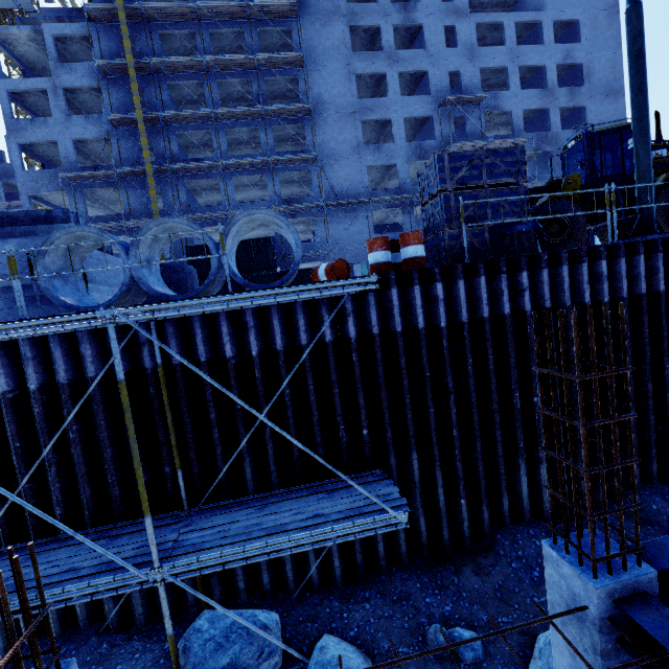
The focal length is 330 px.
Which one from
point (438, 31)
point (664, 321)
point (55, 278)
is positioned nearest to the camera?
point (55, 278)

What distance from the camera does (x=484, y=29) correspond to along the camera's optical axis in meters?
32.8

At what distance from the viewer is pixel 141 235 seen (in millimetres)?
6766

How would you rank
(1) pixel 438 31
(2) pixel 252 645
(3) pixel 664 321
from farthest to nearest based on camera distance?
(1) pixel 438 31, (3) pixel 664 321, (2) pixel 252 645

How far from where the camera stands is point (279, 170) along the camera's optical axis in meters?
29.4

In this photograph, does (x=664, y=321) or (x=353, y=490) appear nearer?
(x=353, y=490)

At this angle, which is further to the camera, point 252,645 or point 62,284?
point 62,284

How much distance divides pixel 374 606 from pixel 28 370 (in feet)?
26.4

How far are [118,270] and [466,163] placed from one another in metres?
12.3

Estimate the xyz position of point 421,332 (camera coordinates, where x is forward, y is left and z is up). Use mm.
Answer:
(7121, -1858, 33)

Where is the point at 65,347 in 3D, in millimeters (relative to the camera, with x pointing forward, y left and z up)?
(6223, 5007, -243)

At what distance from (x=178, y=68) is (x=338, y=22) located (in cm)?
1439

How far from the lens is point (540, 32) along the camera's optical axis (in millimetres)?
32250

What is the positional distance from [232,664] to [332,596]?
246 cm

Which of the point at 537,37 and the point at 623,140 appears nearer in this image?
the point at 623,140

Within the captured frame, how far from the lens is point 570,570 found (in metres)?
3.08

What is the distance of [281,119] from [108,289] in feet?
81.3

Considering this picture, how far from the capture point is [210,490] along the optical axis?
663 centimetres

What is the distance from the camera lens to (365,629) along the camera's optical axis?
634 centimetres

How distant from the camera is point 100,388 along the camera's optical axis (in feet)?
20.8

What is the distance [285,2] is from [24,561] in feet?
123

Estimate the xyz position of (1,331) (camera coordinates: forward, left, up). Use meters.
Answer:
(5.89, 5.86, 0.05)

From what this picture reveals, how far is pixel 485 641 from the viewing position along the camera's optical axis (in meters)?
5.88
